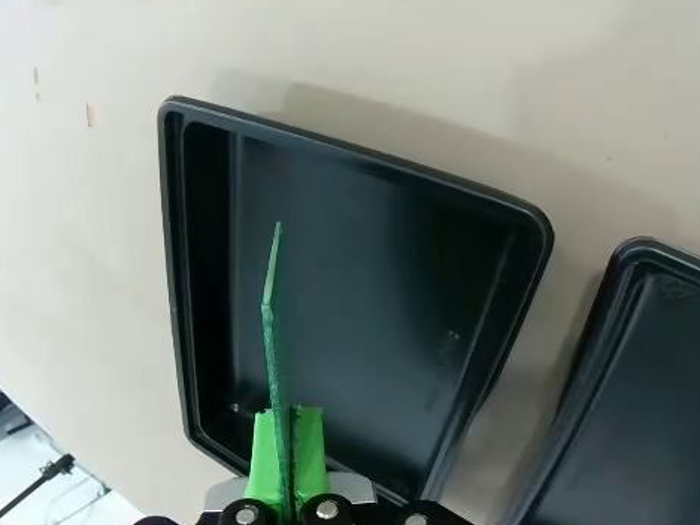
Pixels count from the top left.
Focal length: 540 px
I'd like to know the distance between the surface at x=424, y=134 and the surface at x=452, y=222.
3.0 centimetres
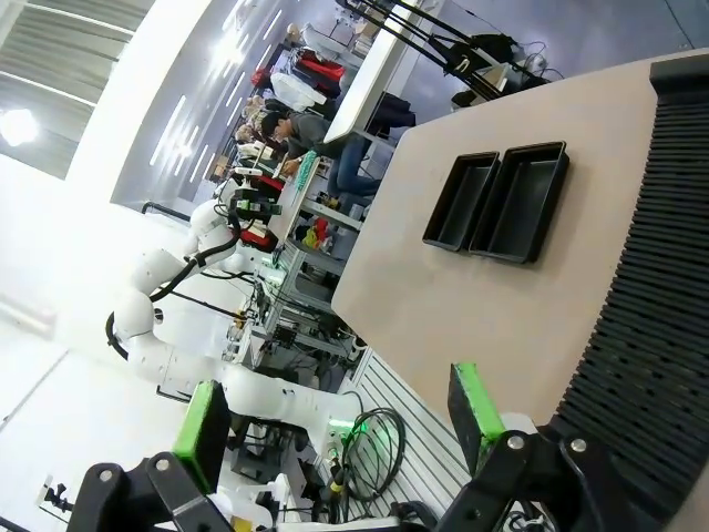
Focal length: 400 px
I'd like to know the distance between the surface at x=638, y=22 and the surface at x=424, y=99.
248.5 centimetres
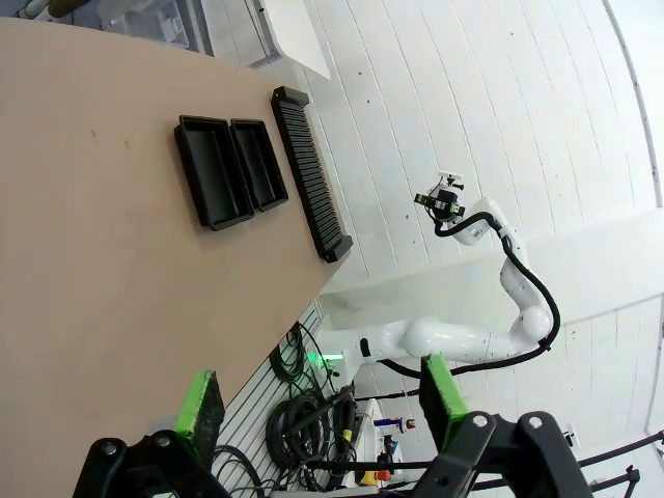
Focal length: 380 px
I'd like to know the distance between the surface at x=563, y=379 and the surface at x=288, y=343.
216.1 centimetres
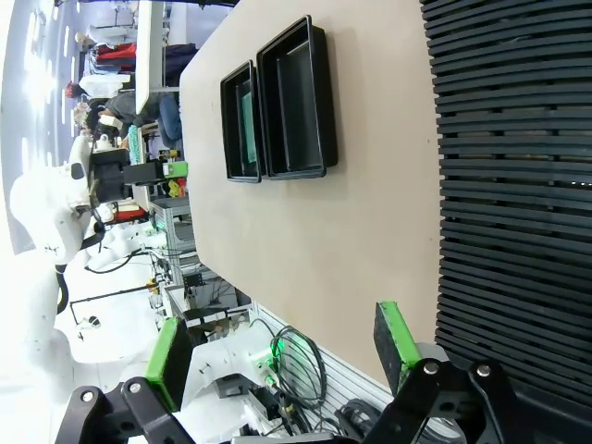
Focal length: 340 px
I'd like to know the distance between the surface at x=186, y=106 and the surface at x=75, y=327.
243.7 centimetres
